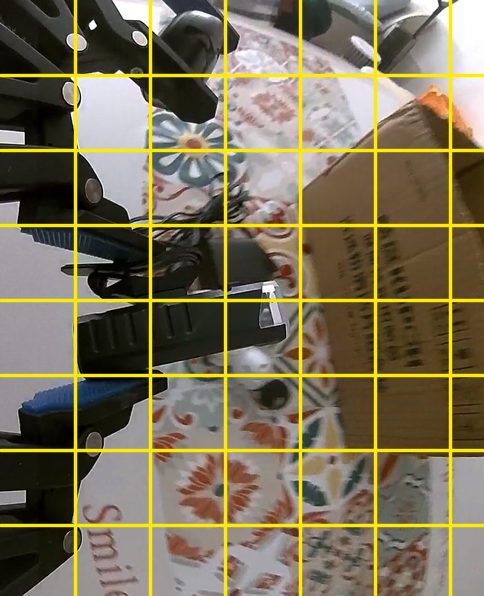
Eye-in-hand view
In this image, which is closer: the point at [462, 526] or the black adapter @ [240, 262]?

the black adapter @ [240, 262]

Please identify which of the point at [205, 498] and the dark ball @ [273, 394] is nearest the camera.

the point at [205, 498]

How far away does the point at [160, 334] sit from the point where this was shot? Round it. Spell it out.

four inches

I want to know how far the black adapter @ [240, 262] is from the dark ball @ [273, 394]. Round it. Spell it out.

four inches

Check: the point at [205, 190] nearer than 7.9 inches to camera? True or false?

false

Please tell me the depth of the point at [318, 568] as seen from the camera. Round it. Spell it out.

eight inches

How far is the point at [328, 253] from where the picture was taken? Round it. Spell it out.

ten inches

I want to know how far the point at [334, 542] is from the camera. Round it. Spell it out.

nine inches

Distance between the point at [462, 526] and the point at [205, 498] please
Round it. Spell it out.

sixteen inches

